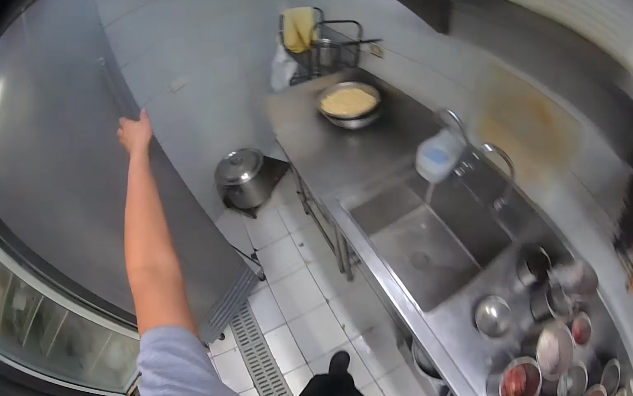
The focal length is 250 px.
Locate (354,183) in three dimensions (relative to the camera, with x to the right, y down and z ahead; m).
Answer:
(0.158, -0.062, 1.046)

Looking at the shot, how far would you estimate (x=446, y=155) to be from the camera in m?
0.866

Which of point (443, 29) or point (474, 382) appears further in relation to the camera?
point (443, 29)

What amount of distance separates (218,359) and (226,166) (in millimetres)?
1317

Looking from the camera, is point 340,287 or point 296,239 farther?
point 296,239

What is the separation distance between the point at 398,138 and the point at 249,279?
1091 millimetres

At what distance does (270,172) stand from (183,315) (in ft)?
5.664

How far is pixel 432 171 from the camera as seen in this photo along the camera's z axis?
35.20 inches

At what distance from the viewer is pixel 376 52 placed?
106.1cm

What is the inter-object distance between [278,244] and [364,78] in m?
1.236

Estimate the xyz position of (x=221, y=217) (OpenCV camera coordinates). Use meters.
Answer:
(-0.766, 0.146, 1.934)

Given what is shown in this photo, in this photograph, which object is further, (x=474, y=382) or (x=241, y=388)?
(x=241, y=388)

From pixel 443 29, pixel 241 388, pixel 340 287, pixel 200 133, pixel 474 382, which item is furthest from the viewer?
pixel 200 133

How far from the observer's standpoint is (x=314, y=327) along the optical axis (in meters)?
1.349

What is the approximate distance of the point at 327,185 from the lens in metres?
1.039

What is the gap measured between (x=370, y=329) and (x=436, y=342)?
781 mm

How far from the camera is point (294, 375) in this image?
3.755 ft

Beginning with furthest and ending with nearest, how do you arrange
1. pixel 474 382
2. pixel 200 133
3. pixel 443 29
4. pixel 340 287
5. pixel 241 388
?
pixel 200 133 > pixel 340 287 > pixel 241 388 > pixel 443 29 > pixel 474 382

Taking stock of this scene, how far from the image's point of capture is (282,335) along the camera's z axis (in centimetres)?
133.3

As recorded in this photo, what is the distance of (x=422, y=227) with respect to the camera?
1.122 m

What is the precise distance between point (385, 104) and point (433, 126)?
0.272m

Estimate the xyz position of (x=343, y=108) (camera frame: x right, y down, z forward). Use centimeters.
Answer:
(12.4, -43.4, 116.3)

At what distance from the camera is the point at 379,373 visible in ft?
3.635
